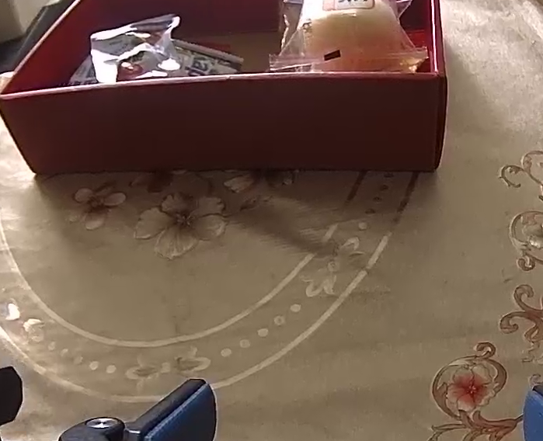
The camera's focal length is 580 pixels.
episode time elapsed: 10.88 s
For this image, is the beige flowered cloth at [297, 295] less than 0.6 meters away from the camera?
yes
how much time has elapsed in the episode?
10.88 s
How far is the spot at [328, 200] from where the picture was taken?
0.326 meters
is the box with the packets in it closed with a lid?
No, it's open on top.
Length of the straight line joining the red cardboard box at [235, 124] and the spot at [255, 357]?
0.131 meters
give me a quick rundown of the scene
An open box sits on a patterned tablecloth, holding a few items in clear and shiny plastic wrapping. The cloth is printed with flowers, curved lines and scrollwork. Parts of what look like the gripper show along the bottom edge.
I need the actual distance from the beige flowered cloth at [297, 295] to the spot at [281, 310], not the on-screen one.
0.012 meters
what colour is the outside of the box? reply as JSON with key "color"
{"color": "dark red"}
